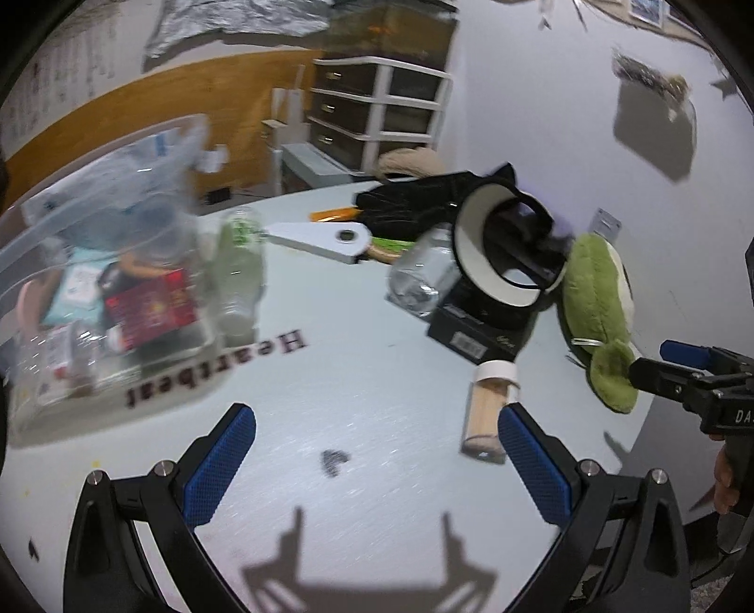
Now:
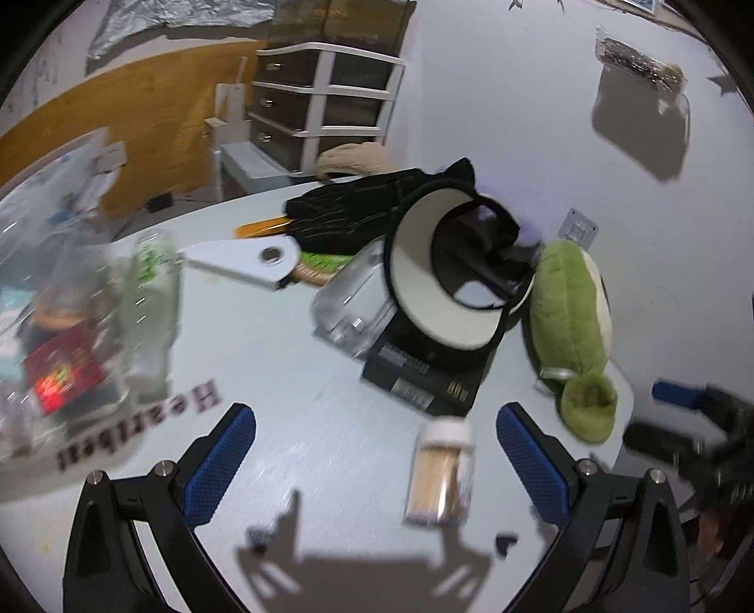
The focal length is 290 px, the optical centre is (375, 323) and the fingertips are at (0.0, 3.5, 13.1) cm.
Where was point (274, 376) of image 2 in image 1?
[353, 328]
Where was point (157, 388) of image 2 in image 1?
[246, 333]
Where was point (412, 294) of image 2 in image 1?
[471, 263]
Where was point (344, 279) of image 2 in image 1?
[413, 254]
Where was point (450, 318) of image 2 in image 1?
[500, 287]
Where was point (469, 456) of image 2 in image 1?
[516, 390]
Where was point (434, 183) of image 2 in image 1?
[486, 180]
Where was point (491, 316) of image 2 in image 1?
[532, 291]
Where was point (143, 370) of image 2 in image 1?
[240, 313]
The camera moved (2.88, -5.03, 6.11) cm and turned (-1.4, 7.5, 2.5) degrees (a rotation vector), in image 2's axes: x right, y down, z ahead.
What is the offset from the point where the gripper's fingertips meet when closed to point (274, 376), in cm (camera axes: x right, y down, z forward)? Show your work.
Same point in image 1: (353, 328)
Lens distortion: too large to triangulate
Depth by eye ≈ 26.0 cm
Right of the camera ≈ -9.5 cm
Down from the camera ≈ 5.1 cm
From the fingertips = (right, down, depth) - fingertips = (-9.5, 5.1, 26.0) - (0.0, 3.5, 13.1) = (-9.5, 1.6, 12.9) cm
Would closing now pinch that exact spot? no
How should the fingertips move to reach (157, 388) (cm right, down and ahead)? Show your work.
Same point in image 1: (246, 333)
Lens distortion: too large to triangulate
Depth by eye ≈ 20.3 cm
Right of the camera ≈ -19.8 cm
Down from the camera ≈ 5.9 cm
From the fingertips = (right, down, depth) - fingertips = (-19.8, 5.9, 20.3) - (0.0, 3.5, 13.1) = (-19.8, 2.4, 7.2) cm
Would closing now pinch that exact spot? no
